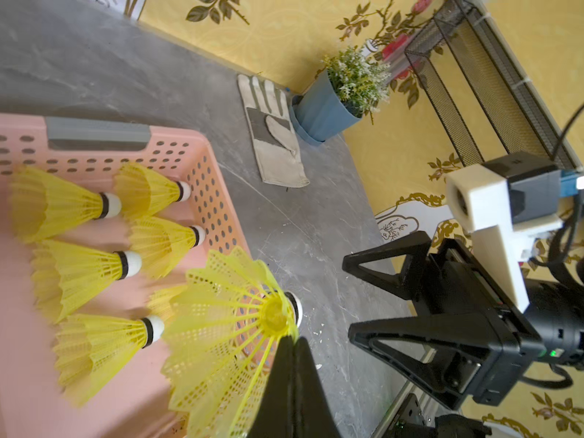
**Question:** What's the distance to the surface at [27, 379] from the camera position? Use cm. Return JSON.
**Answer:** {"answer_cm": 19.6}

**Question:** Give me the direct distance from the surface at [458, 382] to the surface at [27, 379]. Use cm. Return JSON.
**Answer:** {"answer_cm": 32.0}

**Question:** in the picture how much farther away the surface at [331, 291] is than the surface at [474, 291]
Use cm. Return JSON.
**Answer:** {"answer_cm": 31.5}

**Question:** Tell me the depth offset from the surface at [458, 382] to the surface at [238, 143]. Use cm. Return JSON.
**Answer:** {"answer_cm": 29.1}

